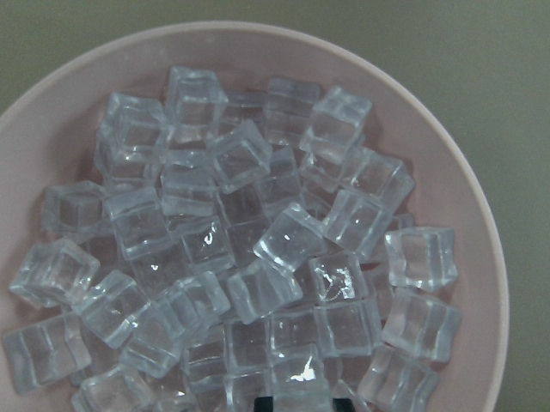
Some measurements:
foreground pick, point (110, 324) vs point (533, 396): Point (110, 324)
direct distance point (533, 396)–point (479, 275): 14.9 centimeters
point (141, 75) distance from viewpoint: 16.1 centimeters
